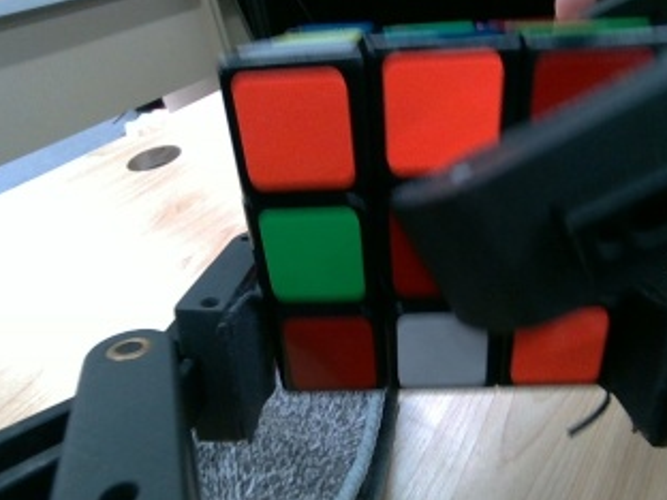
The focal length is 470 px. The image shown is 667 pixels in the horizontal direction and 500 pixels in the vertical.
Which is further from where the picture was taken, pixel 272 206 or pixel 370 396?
pixel 370 396

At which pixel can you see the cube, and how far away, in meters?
(355, 208), 0.061 meters

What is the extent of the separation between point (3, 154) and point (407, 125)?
1672mm

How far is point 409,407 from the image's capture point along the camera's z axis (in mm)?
194

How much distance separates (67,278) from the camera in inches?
12.46

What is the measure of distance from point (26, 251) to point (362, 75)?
0.368 metres

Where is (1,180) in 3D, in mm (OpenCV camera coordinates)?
(-1009, -213, 1517)

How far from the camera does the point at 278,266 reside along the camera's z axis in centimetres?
7.1

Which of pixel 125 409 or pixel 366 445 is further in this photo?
pixel 366 445

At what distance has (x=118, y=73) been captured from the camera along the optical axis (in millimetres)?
1581

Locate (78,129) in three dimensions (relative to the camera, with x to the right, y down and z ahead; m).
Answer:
(-0.802, -0.383, 1.547)

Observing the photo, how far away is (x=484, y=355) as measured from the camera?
6.9 centimetres

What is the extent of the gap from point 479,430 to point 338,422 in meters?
0.058

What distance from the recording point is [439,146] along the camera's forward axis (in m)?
0.063

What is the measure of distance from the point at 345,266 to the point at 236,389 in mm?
33

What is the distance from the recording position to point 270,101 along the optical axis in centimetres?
6.2

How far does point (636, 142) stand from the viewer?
1.68 inches

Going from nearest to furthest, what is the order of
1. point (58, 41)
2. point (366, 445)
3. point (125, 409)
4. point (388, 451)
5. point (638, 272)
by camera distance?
point (638, 272) < point (125, 409) < point (366, 445) < point (388, 451) < point (58, 41)
